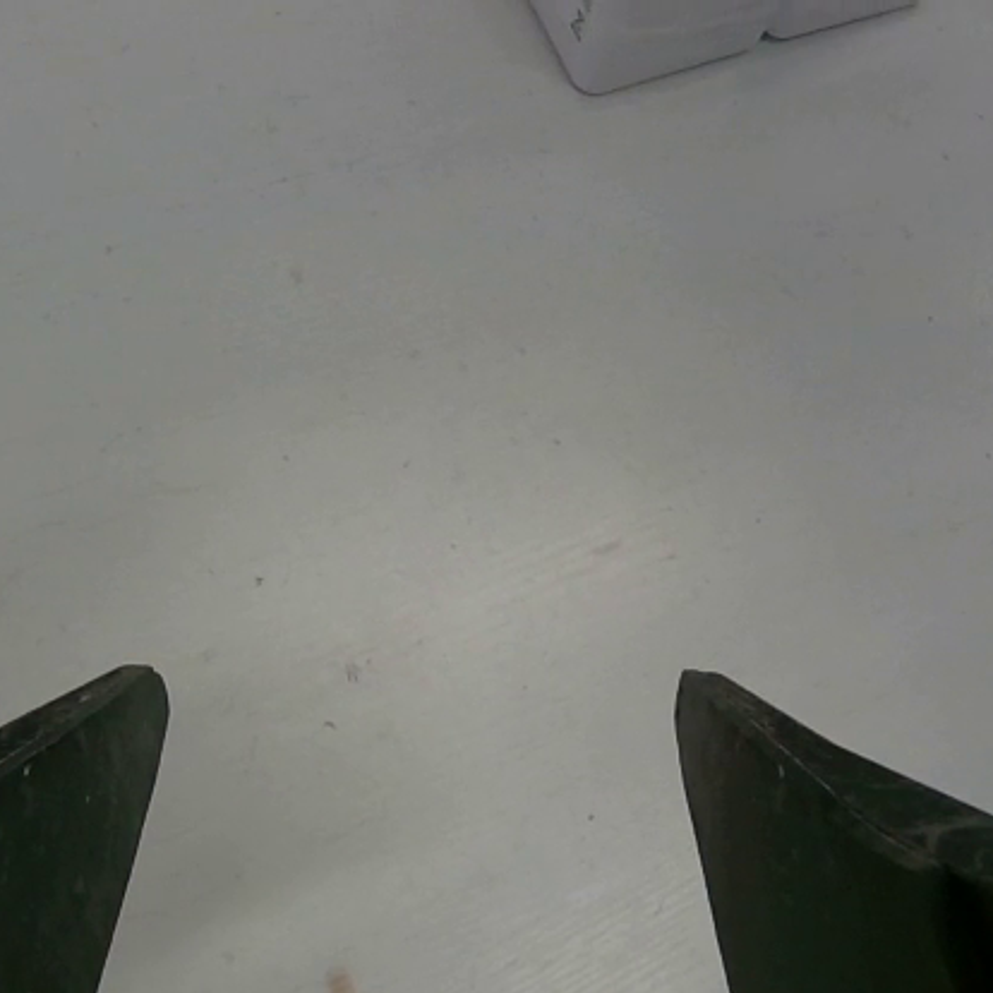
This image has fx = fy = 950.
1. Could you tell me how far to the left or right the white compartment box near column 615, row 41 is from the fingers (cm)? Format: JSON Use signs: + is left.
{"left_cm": -6.7}
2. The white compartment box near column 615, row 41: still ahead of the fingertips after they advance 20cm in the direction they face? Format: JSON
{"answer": true}
